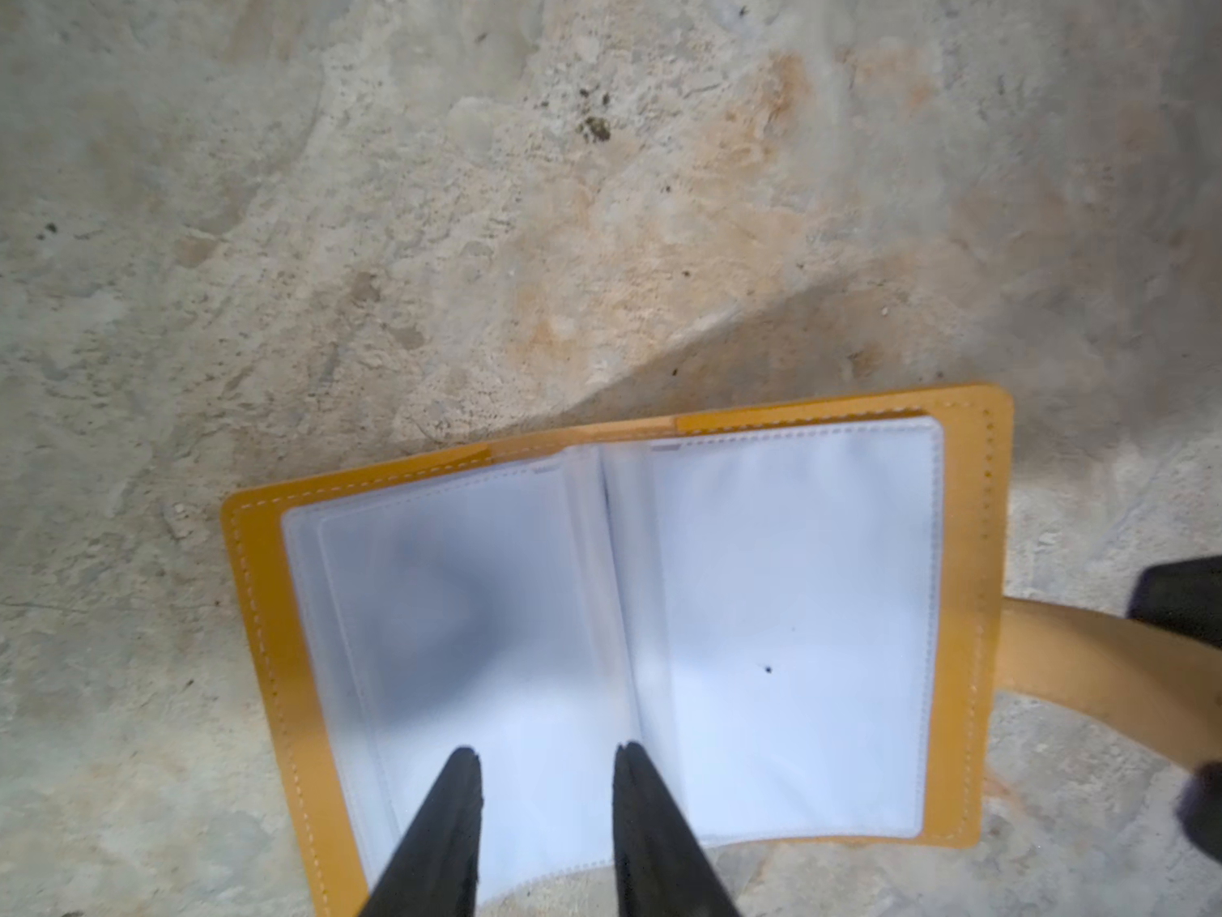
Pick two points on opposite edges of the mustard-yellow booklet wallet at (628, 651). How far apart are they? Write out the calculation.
Actual size ~ 17.1 cm
Edges: (264, 694), (1000, 609)
Size in pixels = sqrt((1000 - 264)**2 + (694 - 609)**2) = 741 px
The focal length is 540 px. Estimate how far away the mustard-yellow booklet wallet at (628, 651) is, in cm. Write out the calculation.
Distance = focal length * actual size / size in pixels = 540 * 17.1 / 741 = 12.5 cm
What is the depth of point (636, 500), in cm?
12.2
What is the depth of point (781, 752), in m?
0.14
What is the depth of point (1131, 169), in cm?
13.4
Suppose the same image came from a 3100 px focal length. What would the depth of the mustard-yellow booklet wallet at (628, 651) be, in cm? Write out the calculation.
Distance = focal length * actual size / size in pixels = 3100 * 17.1 / 741 = 71.5 cm
